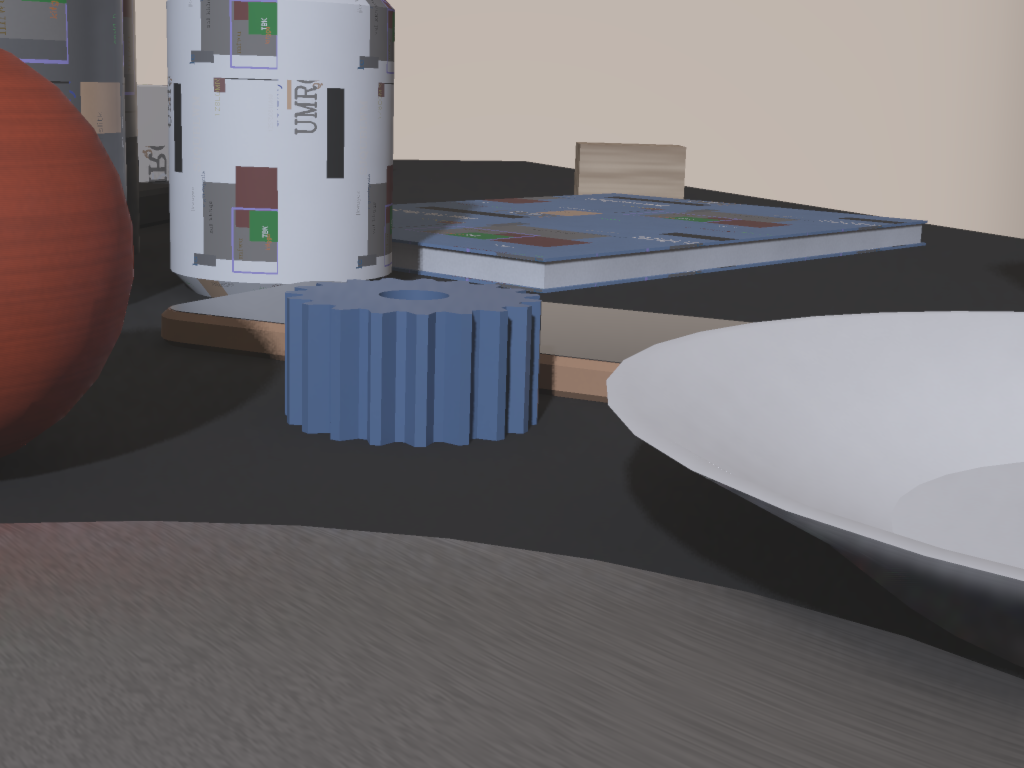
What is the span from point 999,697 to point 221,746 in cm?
6.2

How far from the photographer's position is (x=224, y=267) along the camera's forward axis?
39.4cm

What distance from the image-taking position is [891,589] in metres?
0.167

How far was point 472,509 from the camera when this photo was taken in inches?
8.23

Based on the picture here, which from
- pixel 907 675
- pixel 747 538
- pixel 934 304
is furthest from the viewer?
pixel 934 304

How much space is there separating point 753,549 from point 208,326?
166 mm

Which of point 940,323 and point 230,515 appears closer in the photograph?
point 230,515

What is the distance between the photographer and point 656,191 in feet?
2.465

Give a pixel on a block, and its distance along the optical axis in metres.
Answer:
(630, 169), 0.749 metres

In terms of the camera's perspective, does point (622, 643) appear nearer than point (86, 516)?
Yes

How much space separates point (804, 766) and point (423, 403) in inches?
5.61

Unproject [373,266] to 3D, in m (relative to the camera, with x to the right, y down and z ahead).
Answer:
(-0.039, -0.033, 0.409)

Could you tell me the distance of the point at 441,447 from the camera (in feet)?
0.802

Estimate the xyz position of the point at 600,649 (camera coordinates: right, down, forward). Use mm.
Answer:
(8, 23, 126)

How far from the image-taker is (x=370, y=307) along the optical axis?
0.246 metres

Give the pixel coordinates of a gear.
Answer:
(412, 360)

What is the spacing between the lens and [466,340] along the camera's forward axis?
0.243 metres

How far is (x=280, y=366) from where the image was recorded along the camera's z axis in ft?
1.017

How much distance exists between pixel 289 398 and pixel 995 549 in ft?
0.412
